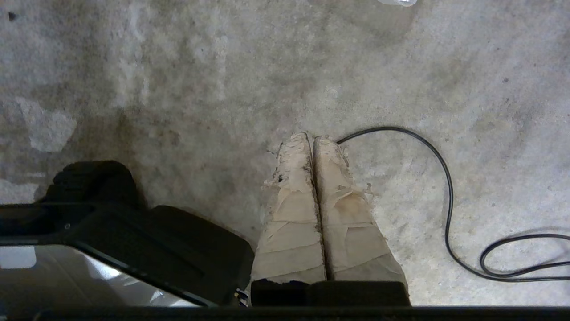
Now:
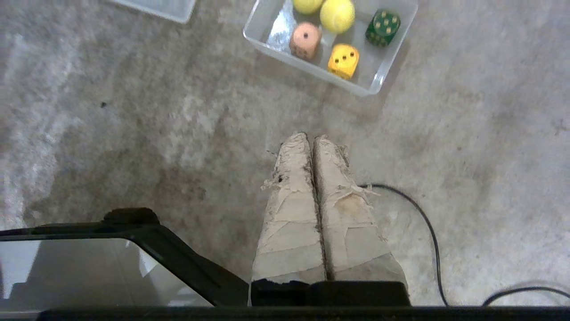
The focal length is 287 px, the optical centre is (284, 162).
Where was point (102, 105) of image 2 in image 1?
[11, 17]
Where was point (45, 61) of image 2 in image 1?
out of view
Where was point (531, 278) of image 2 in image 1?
[544, 225]
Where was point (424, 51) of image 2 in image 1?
out of view
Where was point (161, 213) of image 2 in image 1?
[129, 162]
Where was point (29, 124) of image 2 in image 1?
out of view
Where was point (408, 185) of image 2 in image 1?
[430, 128]
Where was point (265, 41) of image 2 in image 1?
out of view
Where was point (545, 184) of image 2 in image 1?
out of view
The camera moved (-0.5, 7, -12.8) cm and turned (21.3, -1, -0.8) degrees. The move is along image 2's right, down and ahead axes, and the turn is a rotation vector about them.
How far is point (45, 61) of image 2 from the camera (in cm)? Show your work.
Same point in image 1: out of view, so can't triangulate
Estimated depth ~ 61.6 cm
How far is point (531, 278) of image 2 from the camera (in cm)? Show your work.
Same point in image 1: (544, 225)
Lens distortion: too large to triangulate
Estimated depth ~ 56.0 cm
